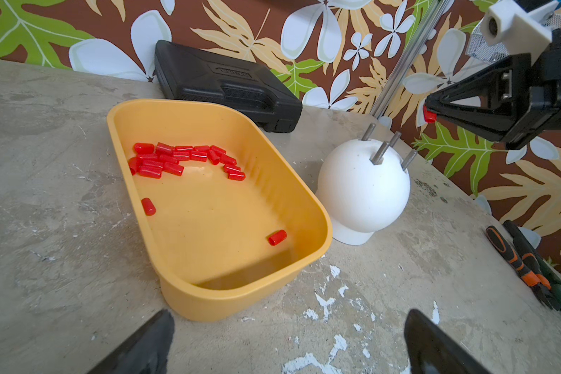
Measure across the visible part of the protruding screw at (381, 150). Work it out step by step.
Physical size ≈ 2.8 cm
Edges: (373, 163), (388, 142)
Size in the image = √((388 - 373)² + (163 - 142)²) = 26 px
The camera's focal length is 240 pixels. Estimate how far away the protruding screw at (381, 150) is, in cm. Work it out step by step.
Depth = focal length · physical size / size in the image = 240 · 2.8 / 26 = 25.8 cm
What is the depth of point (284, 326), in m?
0.218
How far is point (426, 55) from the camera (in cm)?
75.3
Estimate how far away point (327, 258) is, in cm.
29.6
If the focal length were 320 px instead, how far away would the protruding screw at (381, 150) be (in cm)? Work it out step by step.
Depth = focal length · physical size / size in the image = 320 · 2.8 / 26 = 34.5 cm
